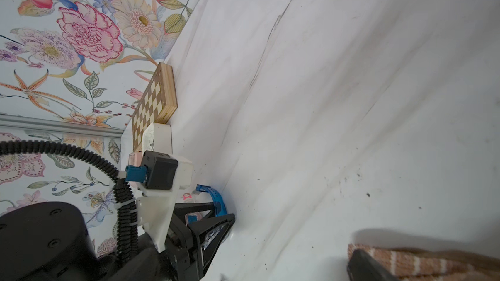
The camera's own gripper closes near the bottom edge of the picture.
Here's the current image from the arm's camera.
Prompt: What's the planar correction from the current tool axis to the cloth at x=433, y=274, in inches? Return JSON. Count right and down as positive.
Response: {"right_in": 4.7, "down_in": 1.6}

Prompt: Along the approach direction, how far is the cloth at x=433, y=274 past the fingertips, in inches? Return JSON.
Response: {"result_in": 0.8}

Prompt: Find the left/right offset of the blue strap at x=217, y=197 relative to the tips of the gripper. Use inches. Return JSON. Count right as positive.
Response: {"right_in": -2.2}

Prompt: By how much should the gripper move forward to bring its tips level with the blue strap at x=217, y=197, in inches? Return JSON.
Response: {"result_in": 7.2}

